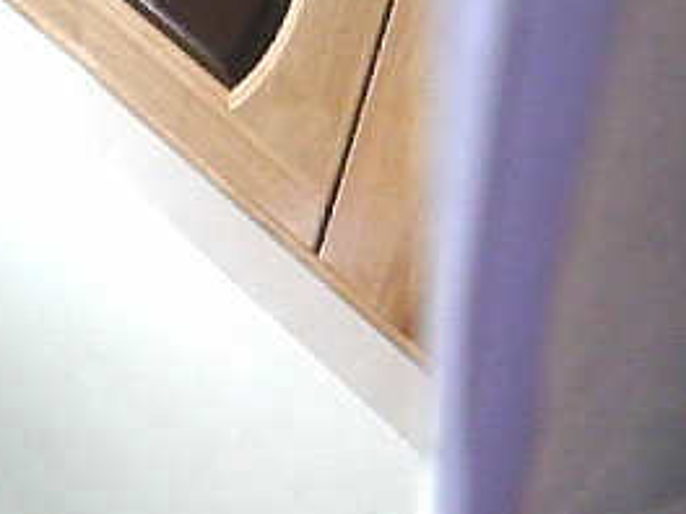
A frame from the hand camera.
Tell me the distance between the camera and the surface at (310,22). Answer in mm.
917

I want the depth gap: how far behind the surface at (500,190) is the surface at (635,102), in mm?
41

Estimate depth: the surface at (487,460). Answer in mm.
116

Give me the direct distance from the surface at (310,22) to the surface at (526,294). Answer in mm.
669

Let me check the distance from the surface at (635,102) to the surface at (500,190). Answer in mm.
60

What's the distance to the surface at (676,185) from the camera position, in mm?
298

